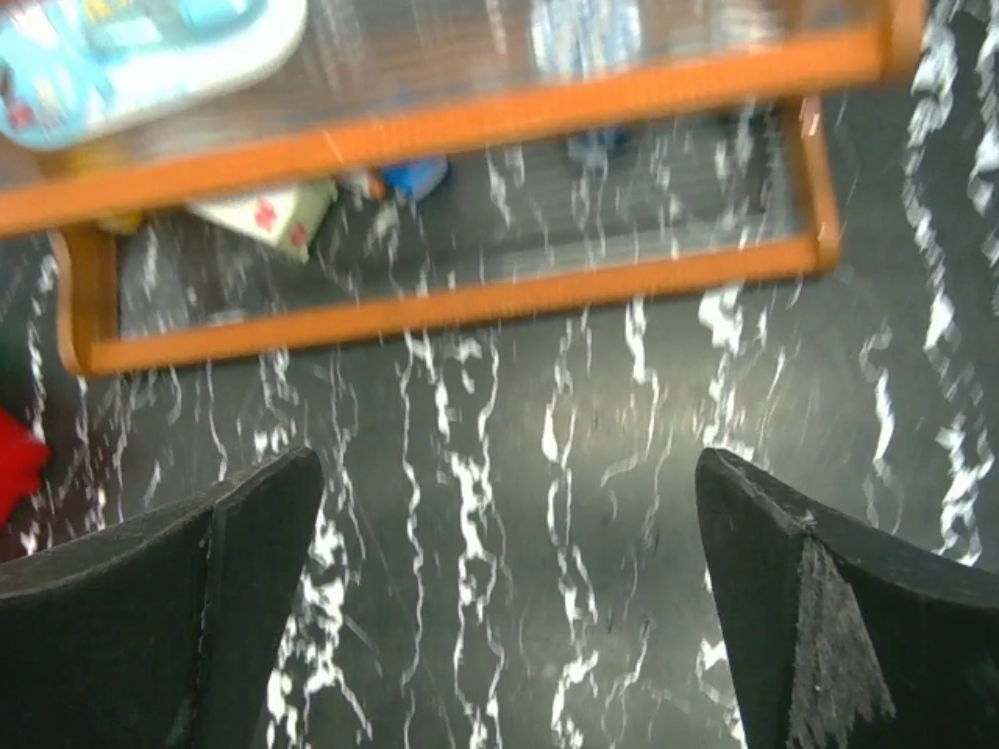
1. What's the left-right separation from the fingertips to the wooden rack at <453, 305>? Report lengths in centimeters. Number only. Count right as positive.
-4.2
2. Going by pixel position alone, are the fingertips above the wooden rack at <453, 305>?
no
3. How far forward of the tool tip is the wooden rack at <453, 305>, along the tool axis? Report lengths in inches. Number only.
8.8
